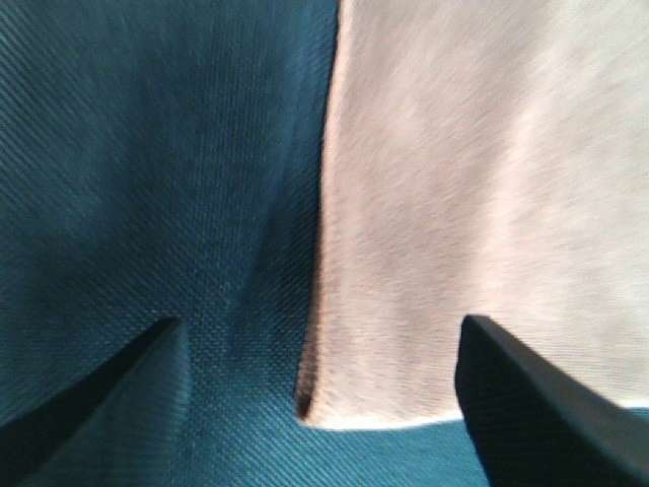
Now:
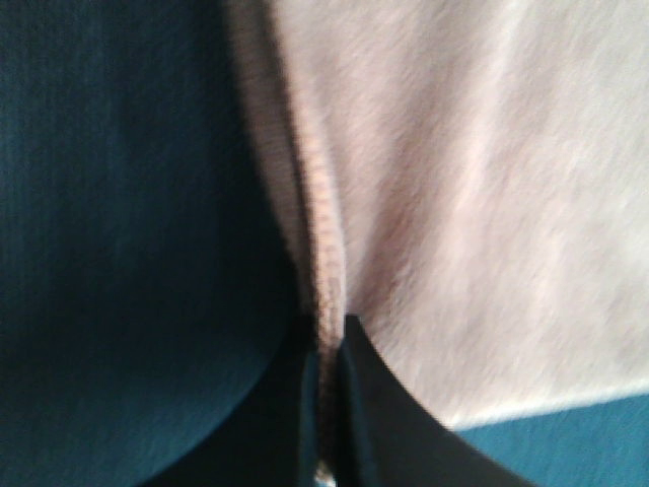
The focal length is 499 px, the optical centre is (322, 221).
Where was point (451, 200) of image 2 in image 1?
[487, 255]
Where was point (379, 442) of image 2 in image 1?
on the gripper
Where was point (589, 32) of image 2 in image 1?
[587, 143]
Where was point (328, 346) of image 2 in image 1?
moved
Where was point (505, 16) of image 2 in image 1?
[527, 132]
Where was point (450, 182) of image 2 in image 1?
[487, 242]
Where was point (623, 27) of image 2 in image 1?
[612, 140]
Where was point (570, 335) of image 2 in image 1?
[574, 363]
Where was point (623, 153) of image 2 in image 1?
[613, 228]
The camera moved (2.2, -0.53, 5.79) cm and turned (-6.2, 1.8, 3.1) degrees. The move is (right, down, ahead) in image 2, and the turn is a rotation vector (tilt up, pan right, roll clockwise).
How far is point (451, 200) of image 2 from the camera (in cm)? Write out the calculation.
Match in image 1: (487, 255)
Lens distortion: small
With the camera's turn undone = (487, 255) rotated by (6.2, -1.8, -3.1) degrees = (470, 192)
Parallax in x = 470 − 451 = 19 px
Pixels from centre = 470 − 322 = 148 px
Depth = (focal length × move right − pixels from centre × move ahead) / parallax = (499 × 2.2 − 148 × 5.79) / 19 = (1097.8 − 856.92) / 19 = 240.88 / 19 = 12.7 cm
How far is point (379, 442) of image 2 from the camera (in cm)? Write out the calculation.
Match in image 1: it moves with the camera, so can't triangulate
Depth by eye ≈ 6.9 cm
